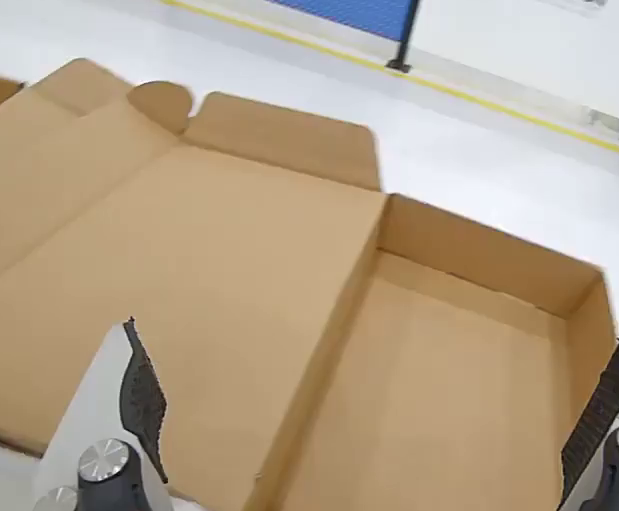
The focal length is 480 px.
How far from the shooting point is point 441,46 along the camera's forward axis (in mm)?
2547

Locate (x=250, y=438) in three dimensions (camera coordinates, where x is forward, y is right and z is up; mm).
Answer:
(247, -33, -94)

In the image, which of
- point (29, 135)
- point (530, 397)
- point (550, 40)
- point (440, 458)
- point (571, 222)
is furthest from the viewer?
point (550, 40)

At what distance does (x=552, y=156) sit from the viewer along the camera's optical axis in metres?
2.185

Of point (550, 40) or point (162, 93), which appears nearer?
point (162, 93)

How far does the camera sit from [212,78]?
2160 mm

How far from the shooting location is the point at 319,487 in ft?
0.949

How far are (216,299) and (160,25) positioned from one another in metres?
2.477

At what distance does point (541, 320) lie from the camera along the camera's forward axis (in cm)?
42.9

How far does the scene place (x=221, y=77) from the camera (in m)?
2.188

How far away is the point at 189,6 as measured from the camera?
2.668 metres

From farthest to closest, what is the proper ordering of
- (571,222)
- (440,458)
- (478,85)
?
(478,85) > (571,222) > (440,458)

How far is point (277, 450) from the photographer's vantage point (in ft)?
0.818

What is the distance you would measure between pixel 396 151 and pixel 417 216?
1609 mm

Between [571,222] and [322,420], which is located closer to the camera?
[322,420]

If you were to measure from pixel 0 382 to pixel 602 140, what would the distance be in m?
2.831

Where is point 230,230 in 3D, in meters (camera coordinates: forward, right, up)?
(0.381, -0.062, 0.015)

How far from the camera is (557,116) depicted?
2545 millimetres

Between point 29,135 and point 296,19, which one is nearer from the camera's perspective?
point 29,135

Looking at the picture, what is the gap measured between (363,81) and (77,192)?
2.200 m

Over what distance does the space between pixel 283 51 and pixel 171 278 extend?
7.757 feet

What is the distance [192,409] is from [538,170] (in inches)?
84.28

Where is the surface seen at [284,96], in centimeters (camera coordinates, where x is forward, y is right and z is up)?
(215.1, -12.4, 65.6)
